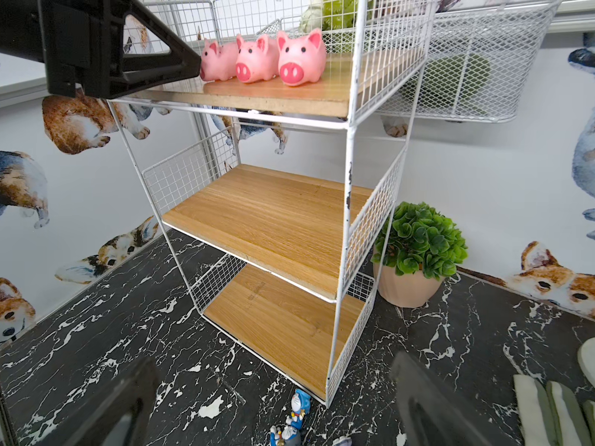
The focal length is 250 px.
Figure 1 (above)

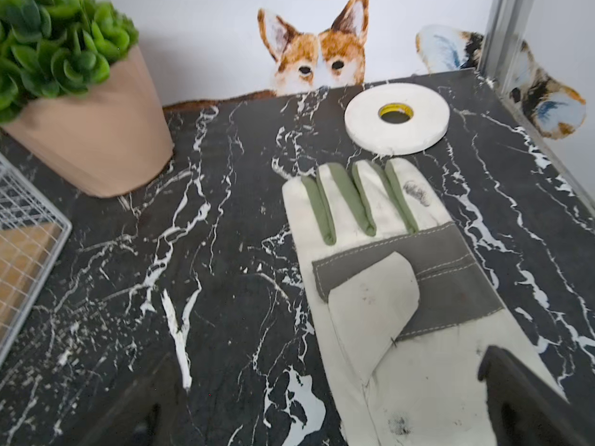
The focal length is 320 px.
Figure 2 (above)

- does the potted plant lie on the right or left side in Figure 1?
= right
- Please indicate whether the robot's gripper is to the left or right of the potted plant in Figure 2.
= right
